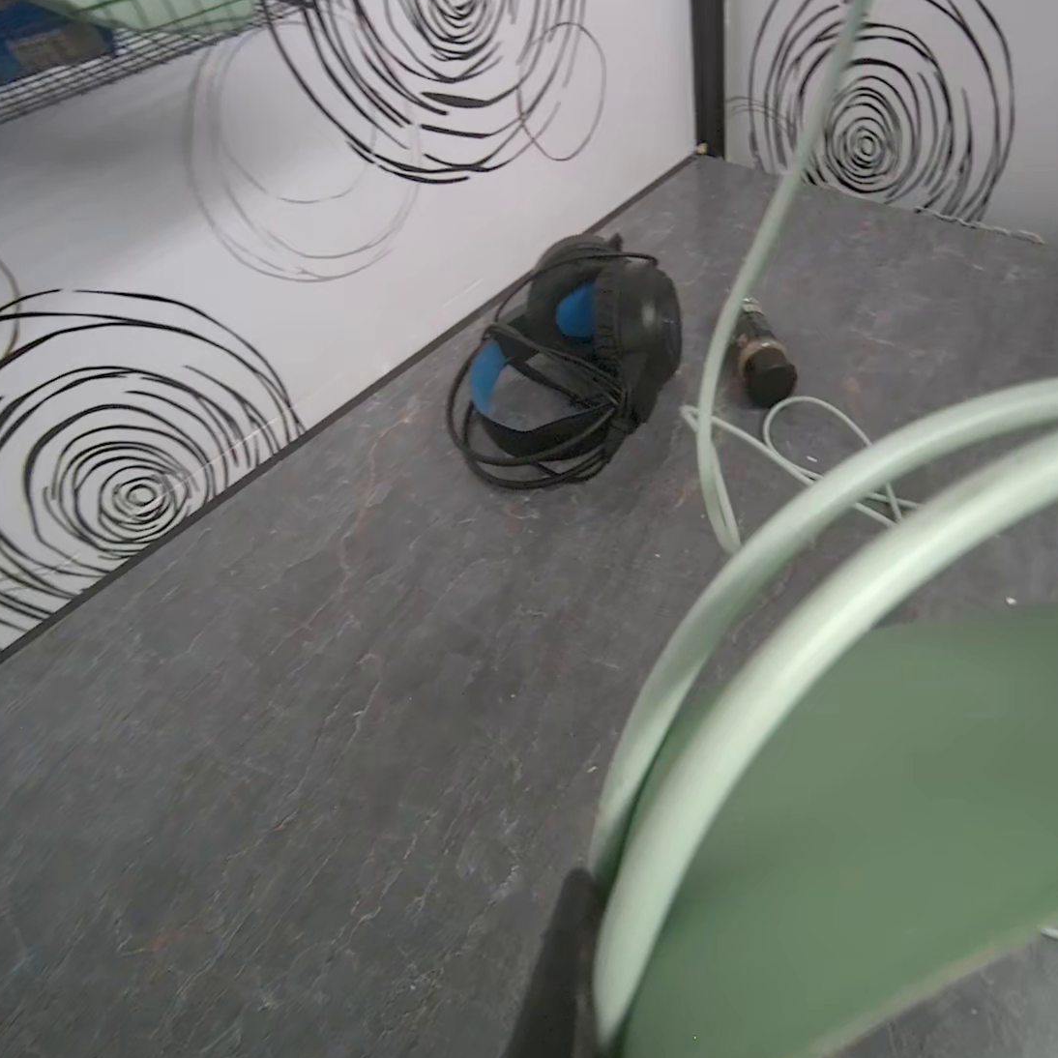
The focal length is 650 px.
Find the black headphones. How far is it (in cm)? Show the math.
Location: (600, 318)
Opposite edges: (496, 484), (641, 253)
Span in pixels = sqrt((641 - 496)^2 + (484 - 253)^2) = 273 px
True span: about 21.3 cm
Depth = focal length * true span / span in pixels = 650 * 21.3 / 273 = 50.7 cm
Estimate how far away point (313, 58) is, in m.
0.52
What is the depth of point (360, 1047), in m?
0.33
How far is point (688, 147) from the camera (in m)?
0.85
